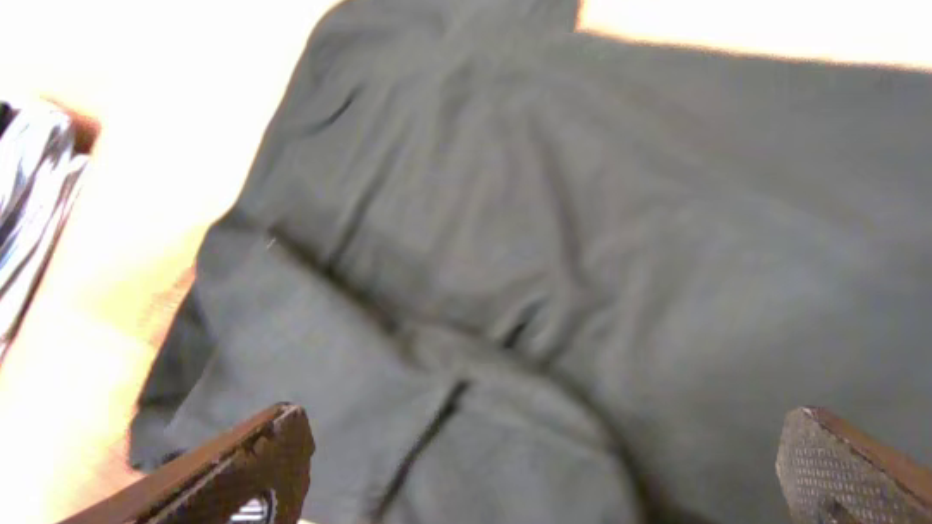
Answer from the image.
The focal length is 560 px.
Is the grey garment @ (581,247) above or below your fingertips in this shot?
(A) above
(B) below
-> A
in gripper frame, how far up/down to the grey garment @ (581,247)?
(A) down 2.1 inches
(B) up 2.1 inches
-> A
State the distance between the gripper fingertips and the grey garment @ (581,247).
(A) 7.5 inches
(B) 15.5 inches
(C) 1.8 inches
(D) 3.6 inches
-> A
